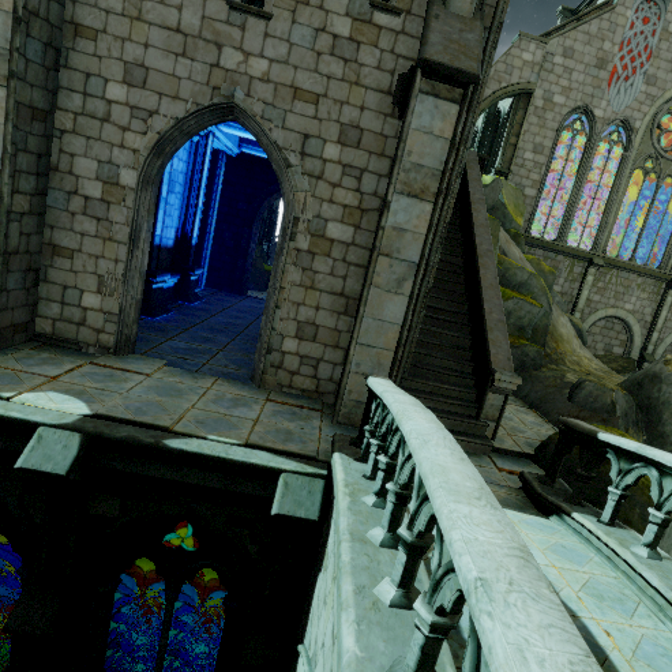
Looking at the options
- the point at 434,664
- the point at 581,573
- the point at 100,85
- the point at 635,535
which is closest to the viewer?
the point at 434,664

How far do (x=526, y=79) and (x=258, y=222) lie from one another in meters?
15.5

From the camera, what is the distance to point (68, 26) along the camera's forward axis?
769cm

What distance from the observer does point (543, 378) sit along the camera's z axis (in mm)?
12511

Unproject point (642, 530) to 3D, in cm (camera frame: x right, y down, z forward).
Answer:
(483, 307, 646)

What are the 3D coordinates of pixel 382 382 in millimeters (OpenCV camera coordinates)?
(636, 620, 5771)

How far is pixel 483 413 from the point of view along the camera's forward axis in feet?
27.3

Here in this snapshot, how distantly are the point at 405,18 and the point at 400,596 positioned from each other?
340 inches

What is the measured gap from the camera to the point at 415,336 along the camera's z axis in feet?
28.0

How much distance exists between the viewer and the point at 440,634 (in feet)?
7.59

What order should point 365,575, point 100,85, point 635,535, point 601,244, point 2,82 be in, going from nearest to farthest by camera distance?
1. point 365,575
2. point 635,535
3. point 2,82
4. point 100,85
5. point 601,244

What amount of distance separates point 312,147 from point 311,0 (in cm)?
232

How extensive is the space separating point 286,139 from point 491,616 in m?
8.02

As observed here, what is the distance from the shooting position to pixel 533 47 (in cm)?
2130

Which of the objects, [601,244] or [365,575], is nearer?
[365,575]

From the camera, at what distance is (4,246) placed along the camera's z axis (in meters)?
7.49

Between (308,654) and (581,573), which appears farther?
(308,654)

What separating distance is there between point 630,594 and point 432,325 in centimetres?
655

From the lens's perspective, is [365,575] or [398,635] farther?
[365,575]

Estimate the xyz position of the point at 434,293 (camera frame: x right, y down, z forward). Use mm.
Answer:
(2503, -1059, 10845)

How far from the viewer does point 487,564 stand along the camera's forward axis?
1736 mm

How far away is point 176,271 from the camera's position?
48.8ft

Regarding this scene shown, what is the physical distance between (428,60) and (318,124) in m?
2.24
